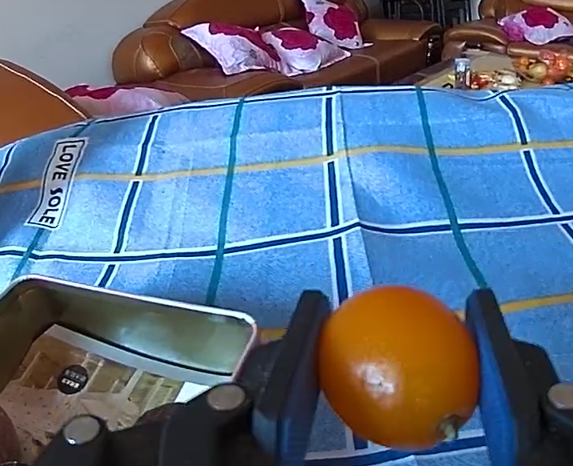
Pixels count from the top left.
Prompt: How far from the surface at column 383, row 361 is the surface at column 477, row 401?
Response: Roughly 2.3 centimeters.

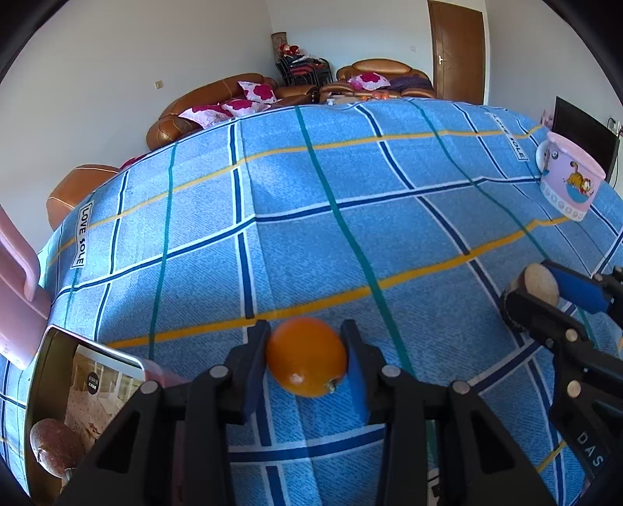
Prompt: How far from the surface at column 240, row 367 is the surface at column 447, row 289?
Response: Roughly 12.6 centimeters.

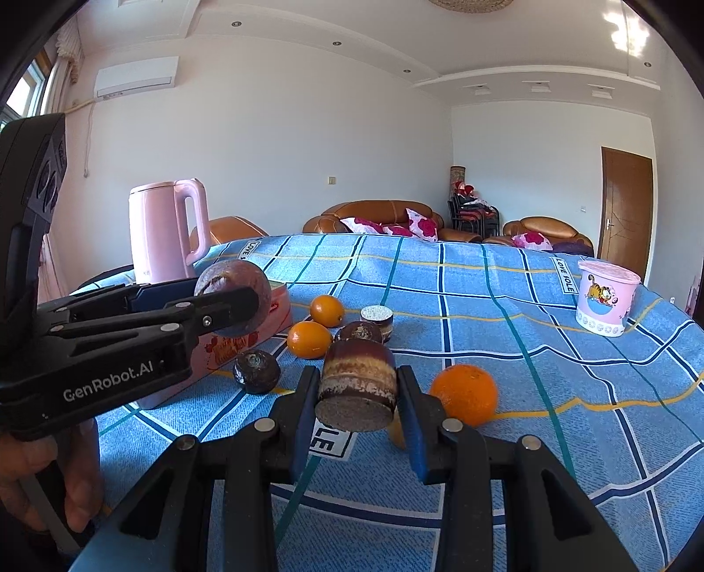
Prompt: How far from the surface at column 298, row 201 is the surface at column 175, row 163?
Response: Roughly 130.3 centimeters.

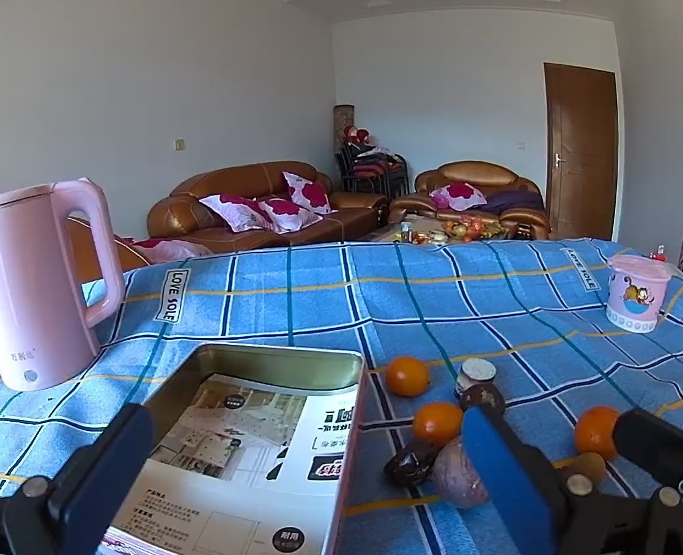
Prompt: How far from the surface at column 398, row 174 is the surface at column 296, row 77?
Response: Roughly 158.9 centimeters.

